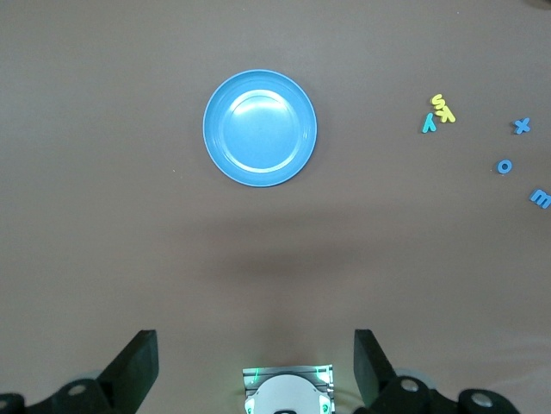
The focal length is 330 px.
- which nearer pixel (86, 375) vs pixel (212, 138): Pixel (212, 138)
- distance camera to the blue plate at (260, 128): 59.3 centimeters
- camera-to-pixel (142, 175) distance: 62.3 centimeters
- measured depth of pixel (262, 275): 66.6 centimeters
- estimated depth of pixel (18, 28): 56.7 centimeters
- lens-to-pixel (297, 183) distance: 62.0 centimeters
